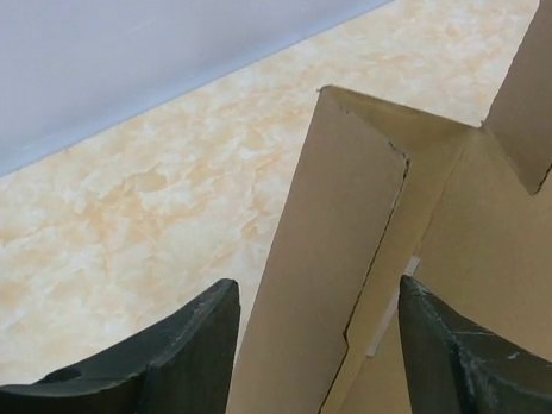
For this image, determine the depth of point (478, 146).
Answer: approx. 180 millimetres
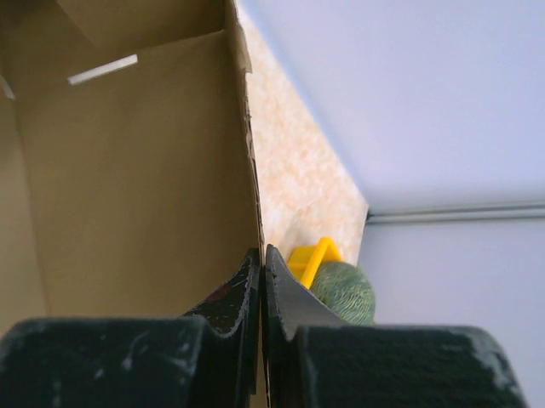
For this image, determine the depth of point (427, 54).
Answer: approx. 472 millimetres
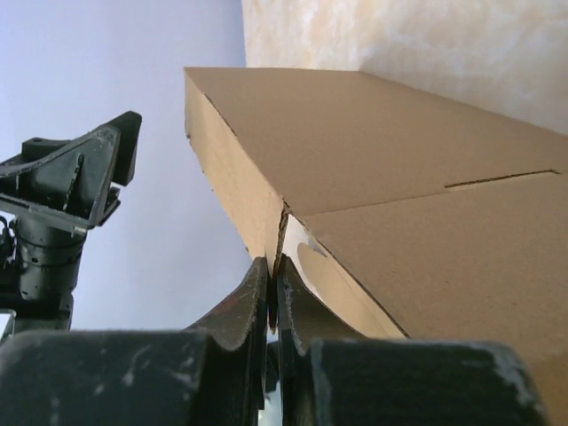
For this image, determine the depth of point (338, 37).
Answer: approx. 394 millimetres
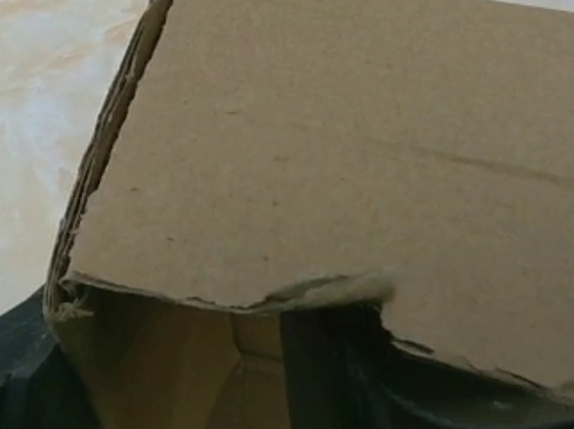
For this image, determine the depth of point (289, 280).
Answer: approx. 99 millimetres
